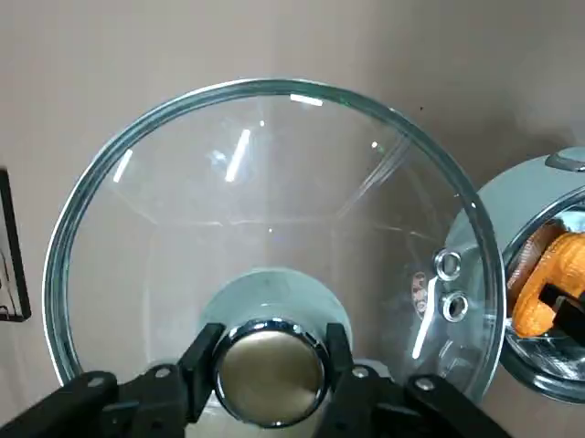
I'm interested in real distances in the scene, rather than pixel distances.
Determine the distance from point x=375, y=53 to point x=535, y=42. -> Best guess: 173mm.
Depth of point x=513, y=406 minus depth of point x=93, y=387? -> Roughly 424mm farther from the camera.
Please determine whether point x=56, y=165 is closer to the camera than point x=535, y=42. -> nope
distance from camera to point x=375, y=53? -> It's roughly 401mm from the lens.
Check whether the distance from the camera to point x=420, y=26 exceeds 600mm. -> nope
